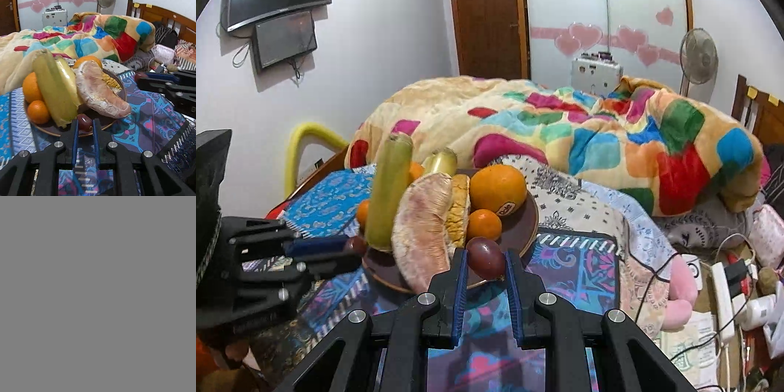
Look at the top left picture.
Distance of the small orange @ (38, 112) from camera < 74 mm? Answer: No
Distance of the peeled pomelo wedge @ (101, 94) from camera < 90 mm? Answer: No
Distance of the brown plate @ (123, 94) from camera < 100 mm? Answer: No
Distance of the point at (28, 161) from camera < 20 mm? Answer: No
